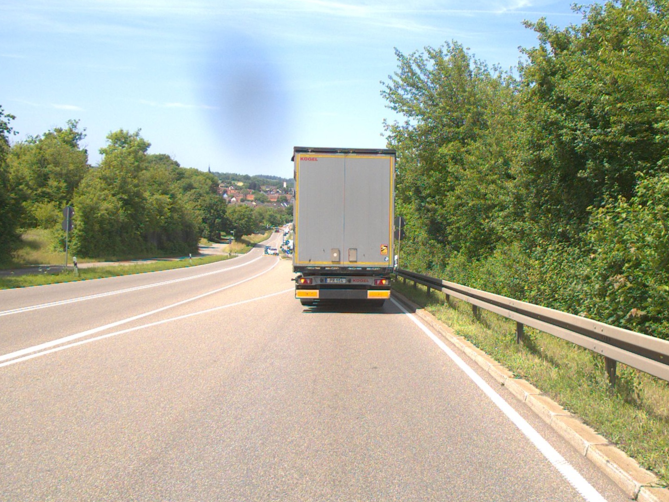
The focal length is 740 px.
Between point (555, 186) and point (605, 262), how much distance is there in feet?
23.2

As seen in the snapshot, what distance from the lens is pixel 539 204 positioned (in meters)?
19.3

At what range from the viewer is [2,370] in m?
9.53

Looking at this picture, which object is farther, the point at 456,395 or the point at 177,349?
the point at 177,349

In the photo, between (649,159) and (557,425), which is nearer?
(557,425)

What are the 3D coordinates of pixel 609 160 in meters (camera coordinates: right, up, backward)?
(5.61, 1.76, -14.87)

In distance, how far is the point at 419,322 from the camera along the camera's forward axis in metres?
16.3

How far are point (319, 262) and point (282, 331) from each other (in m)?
4.21

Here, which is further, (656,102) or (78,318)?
(78,318)

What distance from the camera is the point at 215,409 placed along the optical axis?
7218mm

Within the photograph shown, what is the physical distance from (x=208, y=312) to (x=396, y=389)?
10720 mm

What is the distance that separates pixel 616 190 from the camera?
1466 cm

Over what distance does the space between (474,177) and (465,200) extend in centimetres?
210

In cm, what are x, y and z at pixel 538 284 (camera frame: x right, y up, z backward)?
(511, -80, -1829)

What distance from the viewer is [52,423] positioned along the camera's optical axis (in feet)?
21.8

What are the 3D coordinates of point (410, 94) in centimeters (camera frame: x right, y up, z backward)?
(350, 684, -3387)

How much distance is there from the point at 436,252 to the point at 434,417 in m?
31.9

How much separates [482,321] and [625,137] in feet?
14.4

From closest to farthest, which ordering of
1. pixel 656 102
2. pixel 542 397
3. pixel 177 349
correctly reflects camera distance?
pixel 542 397
pixel 177 349
pixel 656 102

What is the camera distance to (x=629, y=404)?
6823mm

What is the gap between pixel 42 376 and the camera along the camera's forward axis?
29.8 feet

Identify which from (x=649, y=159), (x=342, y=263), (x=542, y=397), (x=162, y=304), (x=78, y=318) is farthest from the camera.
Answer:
(x=162, y=304)

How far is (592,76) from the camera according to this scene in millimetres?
14027
